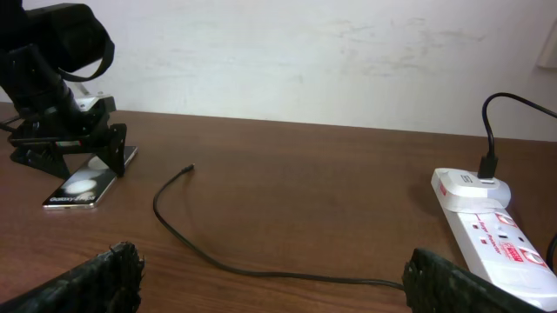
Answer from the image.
- Figure out the distance from the fingertips to the phone. (in inches)
- 16.5 inches
